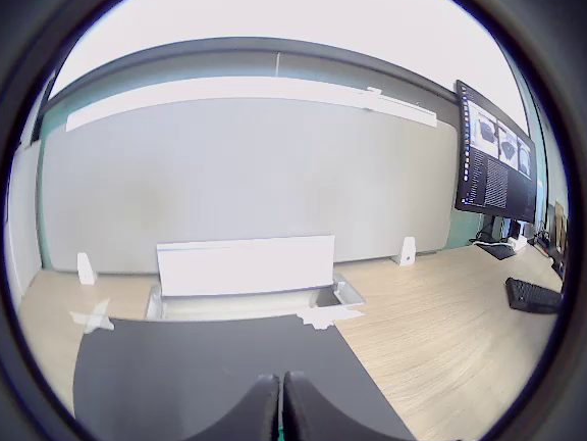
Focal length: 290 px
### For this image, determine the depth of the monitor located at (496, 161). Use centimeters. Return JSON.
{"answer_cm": 57.0}

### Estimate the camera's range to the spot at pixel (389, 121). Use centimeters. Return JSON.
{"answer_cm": 49.0}

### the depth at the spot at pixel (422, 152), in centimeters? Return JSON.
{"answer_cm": 53.1}

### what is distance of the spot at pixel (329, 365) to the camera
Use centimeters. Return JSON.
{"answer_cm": 30.2}

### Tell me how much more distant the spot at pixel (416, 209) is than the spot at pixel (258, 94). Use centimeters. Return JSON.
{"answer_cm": 15.7}

